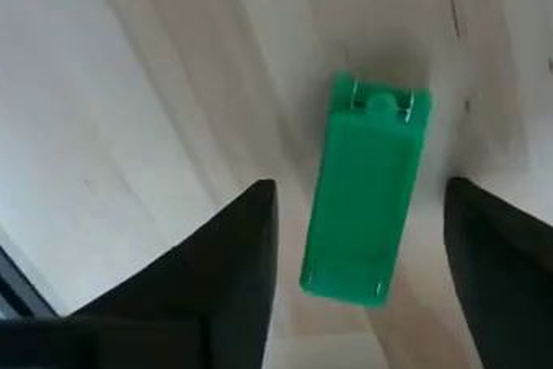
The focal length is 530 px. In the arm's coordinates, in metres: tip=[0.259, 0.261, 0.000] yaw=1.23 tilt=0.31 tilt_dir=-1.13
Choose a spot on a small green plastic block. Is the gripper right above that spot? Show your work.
Small green plastic block: at (377, 113)
Going straight down, the gripper lands at: (373, 208)
Offset right in the image ≈ 0.000 m
Offset up in the image ≈ 0.027 m
Image right, in the arm's axes = (cos(yaw), sin(yaw)) = (cos(1.23), sin(1.23)) = (0.334, 0.942)
Image up, in the arm's axes = (-sin(yaw), cos(yaw)) = (-0.942, 0.334)
Move = offset right · image right + offset up · image up = 0.000 · (0.334, 0.942) + 0.027 · (-0.942, 0.334) = (-0.025, 0.009) m
Goal = tip + move = (0.259, 0.261) + (-0.025, 0.009) = (0.234, 0.270) m
Length of the move = √((-0.025)² + 0.009²) = 0.027 m
Lined up (within 0.02 m)? 0.027 ≥ 0.02, so no
